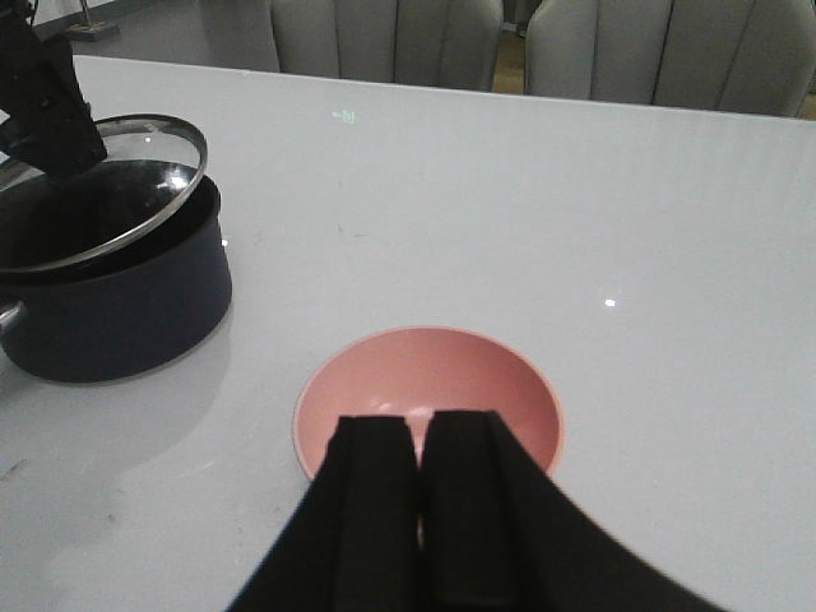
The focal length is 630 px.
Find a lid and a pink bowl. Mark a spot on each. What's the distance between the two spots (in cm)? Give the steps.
Lid: pixel (58, 223), depth ~ 39.3 cm
Pink bowl: pixel (409, 372), depth ~ 37.4 cm
Difference across the image ~ 23.6 cm
Depth difference = 39.3 - 37.4 = 1.9 cm
Straight-line distance = sqrt(difference across the image**2 + depth difference**2) = sqrt(23.6**2 + 1.9**2) = 23.7 cm
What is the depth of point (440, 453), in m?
0.097
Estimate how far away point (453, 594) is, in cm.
7.1
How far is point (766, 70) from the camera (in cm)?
103.5
